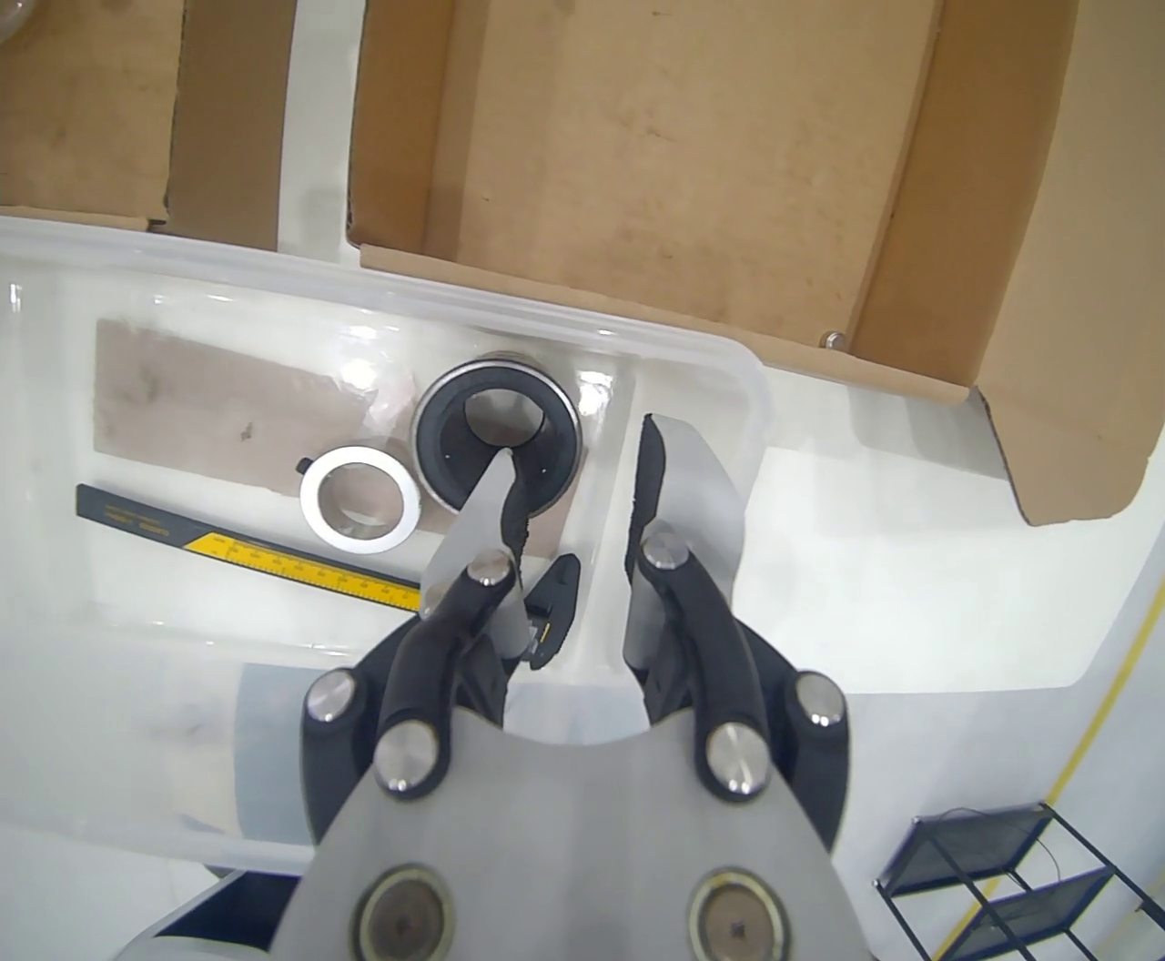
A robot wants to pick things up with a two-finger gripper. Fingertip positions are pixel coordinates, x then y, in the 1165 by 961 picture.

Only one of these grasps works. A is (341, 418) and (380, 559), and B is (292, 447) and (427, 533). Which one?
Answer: A

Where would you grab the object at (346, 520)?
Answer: [[320, 434], [414, 545]]

